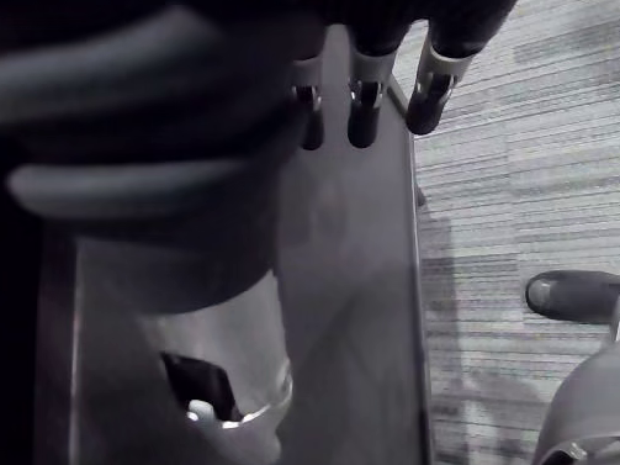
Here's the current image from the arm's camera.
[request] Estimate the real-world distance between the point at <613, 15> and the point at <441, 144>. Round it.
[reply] Roughly 31 centimeters.
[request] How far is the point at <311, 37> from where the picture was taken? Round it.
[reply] Roughly 6 centimeters.
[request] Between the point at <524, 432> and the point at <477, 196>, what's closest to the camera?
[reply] The point at <524, 432>.
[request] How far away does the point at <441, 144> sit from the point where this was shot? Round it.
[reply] Roughly 66 centimeters.
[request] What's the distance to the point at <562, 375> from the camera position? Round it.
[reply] Roughly 50 centimeters.
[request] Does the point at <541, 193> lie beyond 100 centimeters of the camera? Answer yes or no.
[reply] No.
